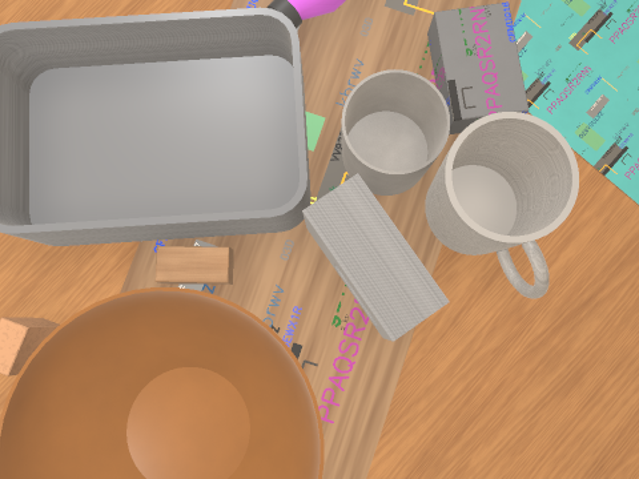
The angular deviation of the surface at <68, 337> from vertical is 17 degrees.
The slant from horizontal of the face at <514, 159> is 88 degrees.
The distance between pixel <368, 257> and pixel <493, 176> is 6.4 in.
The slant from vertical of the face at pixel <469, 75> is 90 degrees.
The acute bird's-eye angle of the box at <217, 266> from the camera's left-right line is 1 degree.
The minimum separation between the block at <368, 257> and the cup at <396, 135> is 0.3 in.
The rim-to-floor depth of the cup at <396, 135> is 3.3 in.
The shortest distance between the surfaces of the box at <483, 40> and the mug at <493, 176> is 0.9 in.
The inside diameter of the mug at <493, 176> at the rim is 3.3 in.
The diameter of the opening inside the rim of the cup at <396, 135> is 3.0 in.
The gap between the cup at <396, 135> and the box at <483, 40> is 0.6 in.
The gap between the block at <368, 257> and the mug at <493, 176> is 1.4 in.
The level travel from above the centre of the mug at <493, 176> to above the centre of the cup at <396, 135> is 3.6 in.
